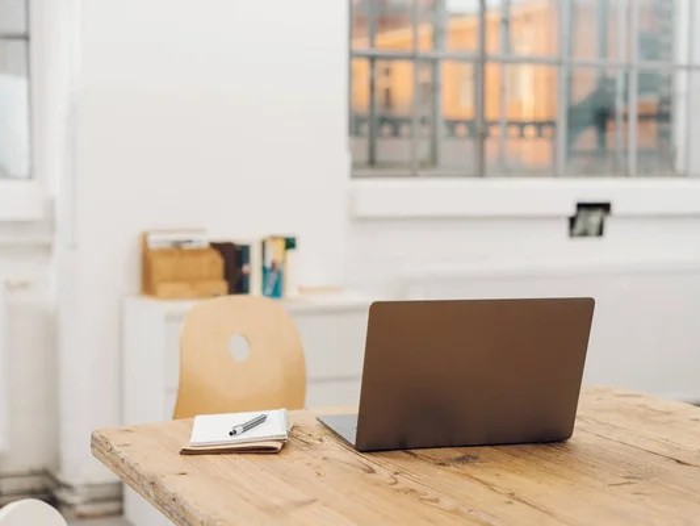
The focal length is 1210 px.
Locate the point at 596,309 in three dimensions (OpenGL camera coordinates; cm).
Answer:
(113, -21, -554)

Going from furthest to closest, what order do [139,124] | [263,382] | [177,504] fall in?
[139,124] → [263,382] → [177,504]

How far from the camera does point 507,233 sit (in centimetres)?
541

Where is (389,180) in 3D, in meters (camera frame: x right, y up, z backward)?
(0.17, 0.36, -5.31)

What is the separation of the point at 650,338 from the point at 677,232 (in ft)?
1.87

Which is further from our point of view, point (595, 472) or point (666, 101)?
point (666, 101)

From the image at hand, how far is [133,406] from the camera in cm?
438

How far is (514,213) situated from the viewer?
537cm

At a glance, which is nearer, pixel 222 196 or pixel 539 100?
pixel 222 196

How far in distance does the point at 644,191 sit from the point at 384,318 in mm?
3877

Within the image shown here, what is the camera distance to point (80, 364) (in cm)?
447

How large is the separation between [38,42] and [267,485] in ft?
10.2

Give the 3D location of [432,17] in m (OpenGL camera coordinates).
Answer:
(0.38, 1.11, -5.52)

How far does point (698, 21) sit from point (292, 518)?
4973 millimetres

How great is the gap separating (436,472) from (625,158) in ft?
14.0

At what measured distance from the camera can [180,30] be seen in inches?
179

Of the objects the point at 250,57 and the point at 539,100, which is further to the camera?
the point at 539,100

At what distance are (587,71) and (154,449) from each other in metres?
4.19

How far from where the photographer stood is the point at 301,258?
4827 millimetres

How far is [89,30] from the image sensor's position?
14.3ft

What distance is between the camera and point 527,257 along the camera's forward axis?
17.9 feet

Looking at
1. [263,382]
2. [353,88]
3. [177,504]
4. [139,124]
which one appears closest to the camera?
[177,504]

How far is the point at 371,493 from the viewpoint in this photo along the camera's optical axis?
189 centimetres
